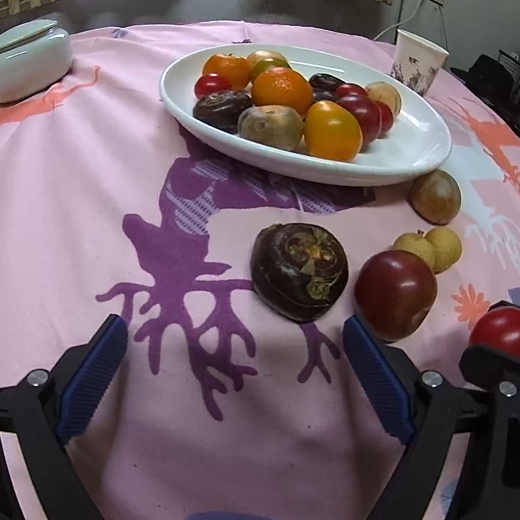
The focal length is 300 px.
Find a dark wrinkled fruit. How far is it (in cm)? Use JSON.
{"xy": [298, 270], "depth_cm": 11.6}
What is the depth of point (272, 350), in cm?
12.0
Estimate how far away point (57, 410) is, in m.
0.061
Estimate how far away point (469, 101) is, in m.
0.324
